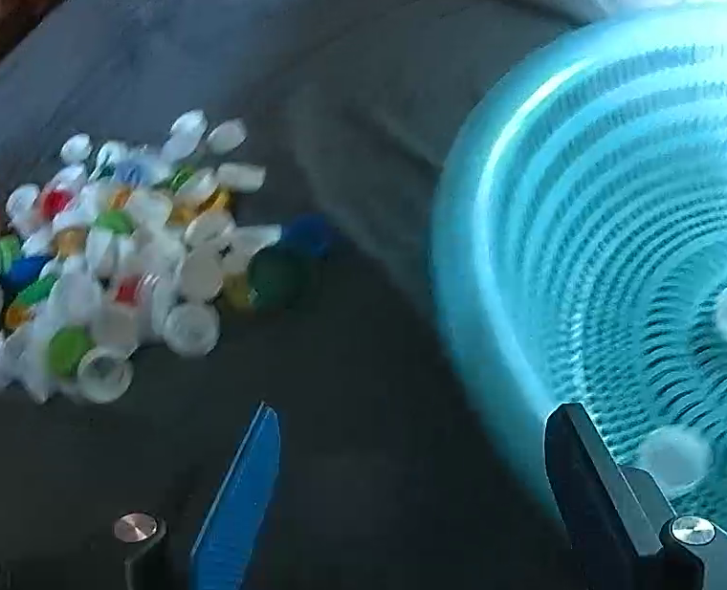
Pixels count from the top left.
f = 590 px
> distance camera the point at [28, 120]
About 615 millimetres from the camera.
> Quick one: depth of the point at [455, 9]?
Somewhere near 557 millimetres.
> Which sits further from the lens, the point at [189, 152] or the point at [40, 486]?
That's the point at [189, 152].
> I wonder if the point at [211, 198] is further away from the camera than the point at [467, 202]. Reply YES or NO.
YES
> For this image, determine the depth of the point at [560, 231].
Around 298 millimetres.
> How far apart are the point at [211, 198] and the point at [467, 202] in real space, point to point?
About 231 millimetres.
